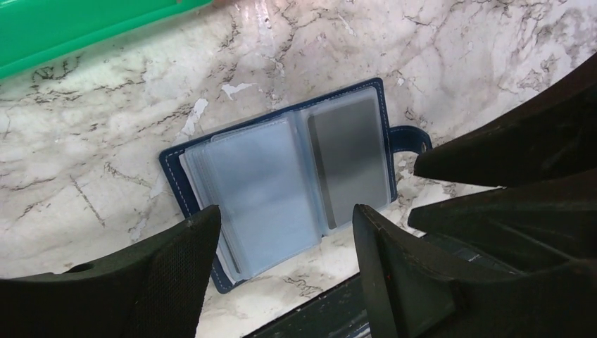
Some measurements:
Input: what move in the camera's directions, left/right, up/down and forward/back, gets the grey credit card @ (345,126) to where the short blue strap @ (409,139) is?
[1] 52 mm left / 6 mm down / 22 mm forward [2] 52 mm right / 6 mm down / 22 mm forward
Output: 2
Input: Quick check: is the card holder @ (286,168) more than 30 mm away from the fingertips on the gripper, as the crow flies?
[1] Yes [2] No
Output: 1
